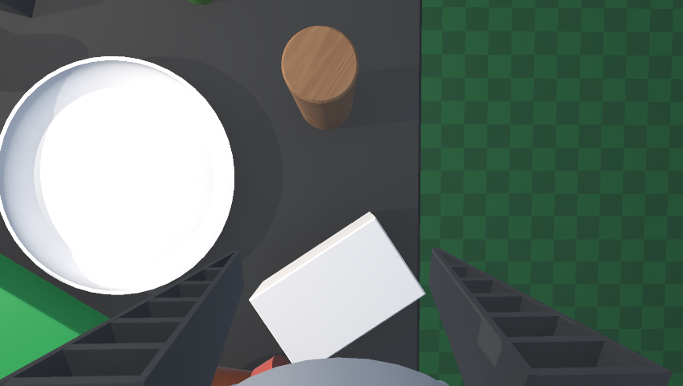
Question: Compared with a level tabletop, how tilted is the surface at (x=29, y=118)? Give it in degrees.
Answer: 31

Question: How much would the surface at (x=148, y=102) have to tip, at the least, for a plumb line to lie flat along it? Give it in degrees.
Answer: 90

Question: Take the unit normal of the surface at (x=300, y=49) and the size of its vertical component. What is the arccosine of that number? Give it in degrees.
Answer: 0

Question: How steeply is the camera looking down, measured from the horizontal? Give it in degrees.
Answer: 88

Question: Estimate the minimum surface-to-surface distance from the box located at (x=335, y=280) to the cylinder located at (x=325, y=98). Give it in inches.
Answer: 2

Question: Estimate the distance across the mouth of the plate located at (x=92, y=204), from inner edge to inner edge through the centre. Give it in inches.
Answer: 5

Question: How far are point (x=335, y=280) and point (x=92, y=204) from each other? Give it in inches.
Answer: 6

